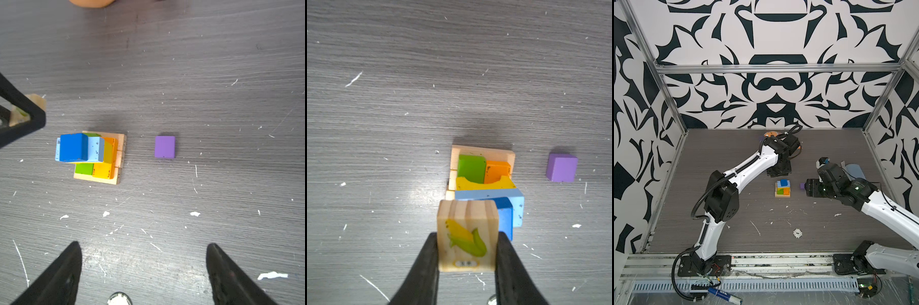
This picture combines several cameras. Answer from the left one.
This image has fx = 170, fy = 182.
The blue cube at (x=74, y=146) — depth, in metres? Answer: 0.196 metres, roughly.
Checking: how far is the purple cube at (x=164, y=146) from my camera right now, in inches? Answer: Estimated at 9.9 inches.
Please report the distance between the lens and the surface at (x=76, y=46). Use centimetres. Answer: Depth: 32.3 centimetres.
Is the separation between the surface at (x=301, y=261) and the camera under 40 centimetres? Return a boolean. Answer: True
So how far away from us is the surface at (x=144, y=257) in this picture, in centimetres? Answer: About 24.9 centimetres from the camera.
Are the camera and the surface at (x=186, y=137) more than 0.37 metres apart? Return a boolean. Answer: False
